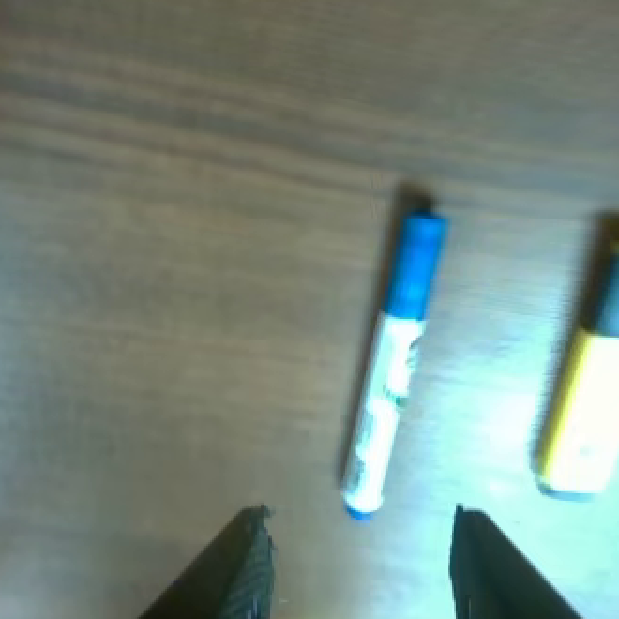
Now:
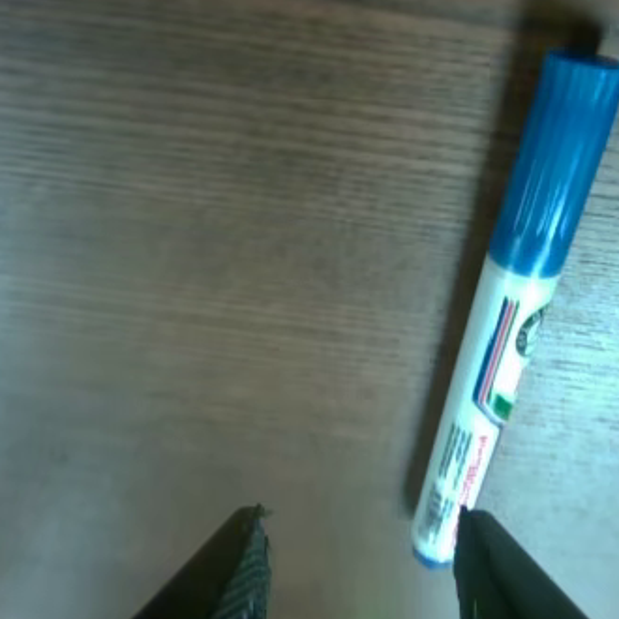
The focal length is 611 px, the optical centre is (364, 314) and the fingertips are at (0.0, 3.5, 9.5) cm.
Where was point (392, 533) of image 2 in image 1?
[332, 500]
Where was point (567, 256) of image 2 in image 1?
[425, 312]
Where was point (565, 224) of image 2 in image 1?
[422, 295]
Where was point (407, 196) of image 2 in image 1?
[338, 279]
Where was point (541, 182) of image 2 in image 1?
[407, 274]
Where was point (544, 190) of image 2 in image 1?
[409, 278]
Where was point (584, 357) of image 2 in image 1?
[446, 374]
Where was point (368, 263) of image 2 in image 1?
[316, 316]
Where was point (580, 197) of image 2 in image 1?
[429, 282]
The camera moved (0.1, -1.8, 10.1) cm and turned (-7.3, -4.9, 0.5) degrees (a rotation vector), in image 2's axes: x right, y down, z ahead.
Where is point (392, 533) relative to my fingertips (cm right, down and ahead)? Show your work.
Same point in image 1: (332, 500)
Lens distortion: small
Without the rotation = (332, 500) rotated by (7.3, 4.9, -0.5) degrees = (386, 418)
Disparity in y = 418 - 533 = -115 px
Pixels from centre = 418 - 314 = 104 px
Depth = (focal length * move down - pixels from centre * move ahead) / disparity = (611 * (-1.8) - 104 * 10.1) / (-115) = (-1099.8 - 1050.4) / (-115) = -2150.2 / (-115) = 18.7 cm
Right of the camera = (x - centre x) * depth / focal length = (392 - 364) * 18.7 / 611 = 0.9 cm
Down from the camera = (y - centre y) * depth / focal length = (533 - 314) * 18.7 / 611 = 6.7 cm
From the fingertips = (right, down, depth) - fingertips = (0.9, 6.7, 18.7) - (0.0, 3.5, 9.5) = (0.9, 3.2, 9.2) cm
Between the fingers? no
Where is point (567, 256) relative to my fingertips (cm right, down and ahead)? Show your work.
Same point in image 1: (425, 312)
Lens distortion: small
Without the rotation = (425, 312) rotated by (7.3, 4.9, -0.5) degrees = (479, 232)
Disparity in x = 479 - 567 = -88 px
Pixels from centre = 479 - 364 = 115 px
Depth = (focal length * move right - pixels from centre * move ahead) / disparity = (611 * 0.1 - 115 * 10.1) / (-88) = (61.1 - 1161.5) / (-88) = -1100.4 / (-88) = 12.5 cm
Right of the camera = (x - centre x) * depth / focal length = (567 - 364) * 12.5 / 611 = 4.2 cm
Down from the camera = (y - centre y) * depth / focal length = (256 - 314) * 12.5 / 611 = -1.2 cm
From the fingertips = (right, down, depth) - fingertips = (4.2, -1.2, 12.5) - (0.0, 3.5, 9.5) = (4.2, -4.7, 3.0) cm
Between the fingers? no
